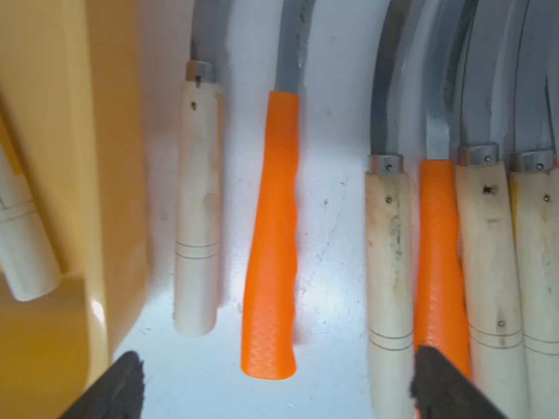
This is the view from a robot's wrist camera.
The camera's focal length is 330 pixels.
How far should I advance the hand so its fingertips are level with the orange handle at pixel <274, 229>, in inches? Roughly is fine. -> Approx. 3in
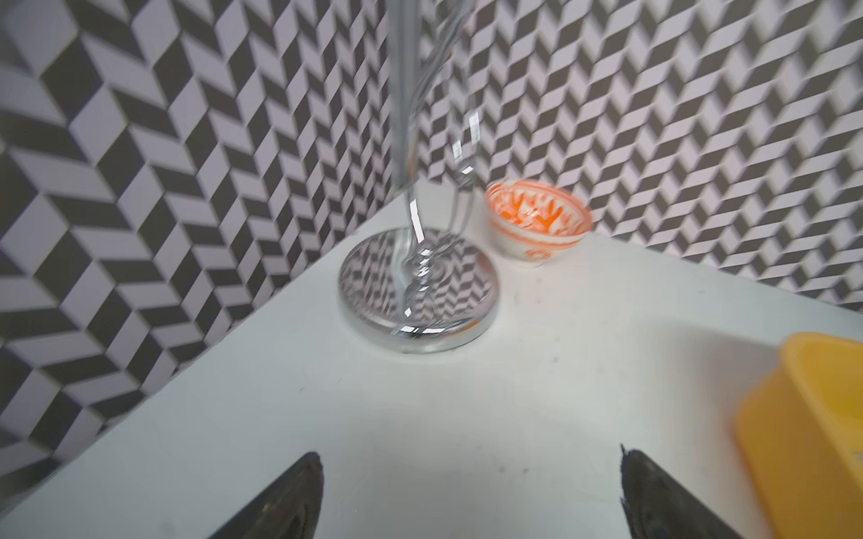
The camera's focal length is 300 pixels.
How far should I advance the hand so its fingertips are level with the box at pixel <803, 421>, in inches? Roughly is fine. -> Approx. 2in
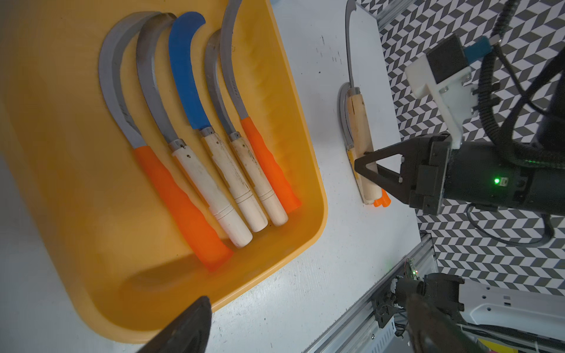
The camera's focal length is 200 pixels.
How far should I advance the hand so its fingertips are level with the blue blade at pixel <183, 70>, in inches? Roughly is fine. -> Approx. 8in
